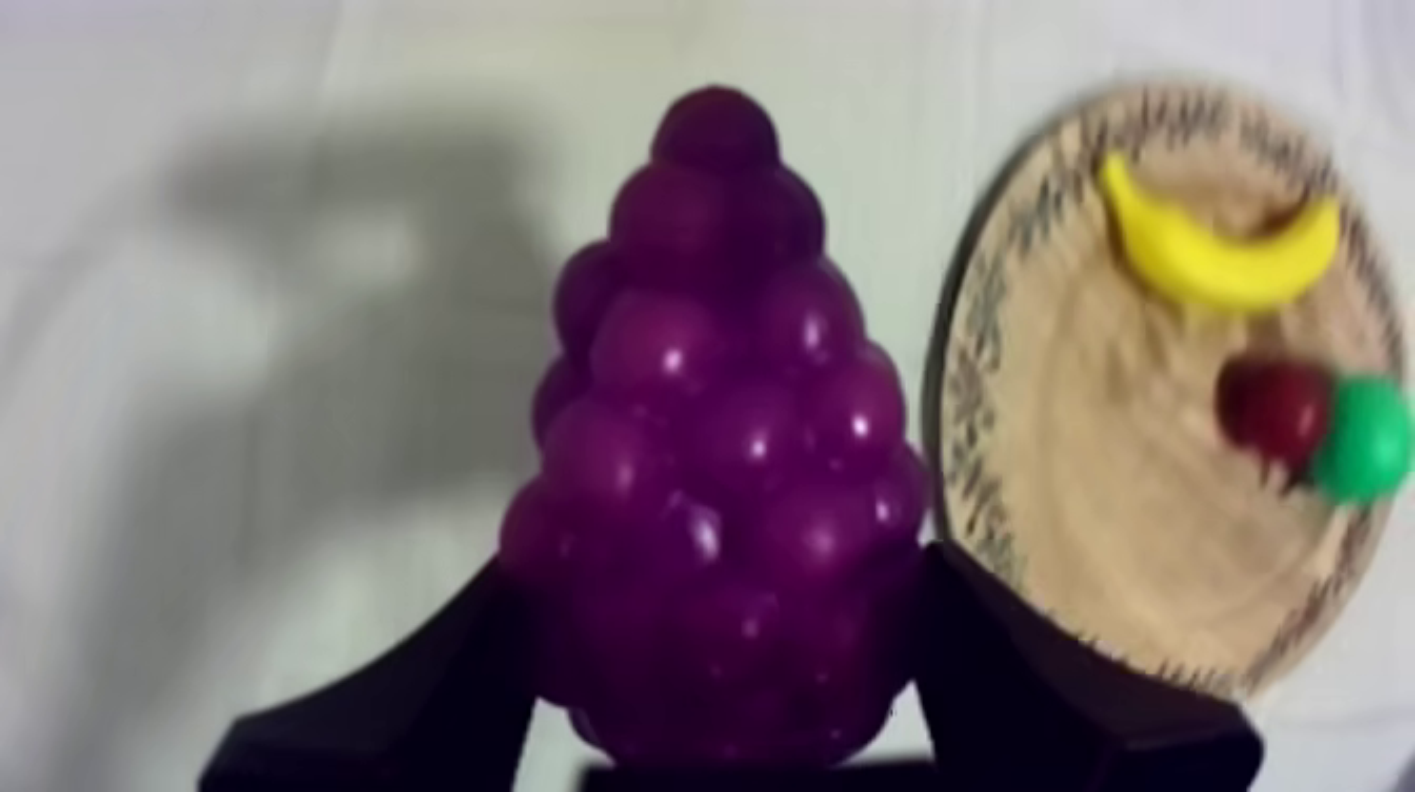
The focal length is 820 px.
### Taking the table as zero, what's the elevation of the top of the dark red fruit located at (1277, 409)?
Its top is 0.046 m up.

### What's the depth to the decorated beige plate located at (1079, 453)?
The depth is 0.347 m.

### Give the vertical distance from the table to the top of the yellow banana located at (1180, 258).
It reaches 0.037 m.

